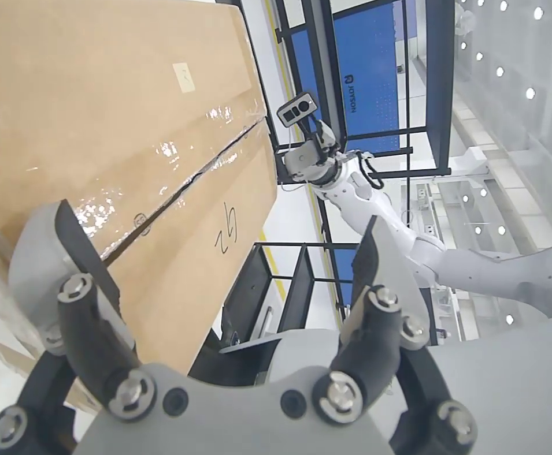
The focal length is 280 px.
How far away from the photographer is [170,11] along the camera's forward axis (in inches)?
6.84

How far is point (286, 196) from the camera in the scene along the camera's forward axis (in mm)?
2790

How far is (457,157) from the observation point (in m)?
4.761

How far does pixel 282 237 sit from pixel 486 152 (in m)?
4.163

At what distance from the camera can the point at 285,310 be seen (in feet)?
5.249

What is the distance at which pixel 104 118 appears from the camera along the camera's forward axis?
0.421 ft

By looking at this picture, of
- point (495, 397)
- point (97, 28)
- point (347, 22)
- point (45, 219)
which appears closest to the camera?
point (45, 219)

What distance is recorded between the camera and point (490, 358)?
0.431m

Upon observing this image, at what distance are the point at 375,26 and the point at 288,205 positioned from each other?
177.7 centimetres

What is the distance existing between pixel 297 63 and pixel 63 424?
3206 millimetres

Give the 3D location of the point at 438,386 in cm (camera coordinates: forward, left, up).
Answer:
(8.0, -4.3, -4.2)

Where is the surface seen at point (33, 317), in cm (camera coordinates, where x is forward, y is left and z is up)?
(7.3, 7.2, -2.8)

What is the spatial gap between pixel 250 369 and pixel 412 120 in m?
3.243

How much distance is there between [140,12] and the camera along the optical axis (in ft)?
0.481

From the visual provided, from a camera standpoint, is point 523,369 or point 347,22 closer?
point 523,369

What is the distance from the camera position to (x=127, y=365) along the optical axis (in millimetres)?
65

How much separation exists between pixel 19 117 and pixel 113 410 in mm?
113

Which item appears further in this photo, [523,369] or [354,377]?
[523,369]

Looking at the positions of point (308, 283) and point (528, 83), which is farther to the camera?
point (528, 83)

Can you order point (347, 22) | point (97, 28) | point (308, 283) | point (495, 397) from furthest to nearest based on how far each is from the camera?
point (347, 22), point (308, 283), point (495, 397), point (97, 28)

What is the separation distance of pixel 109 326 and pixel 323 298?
3824 mm

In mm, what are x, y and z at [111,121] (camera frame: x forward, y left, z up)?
(132, 87, 56)

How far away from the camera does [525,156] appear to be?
4719 millimetres
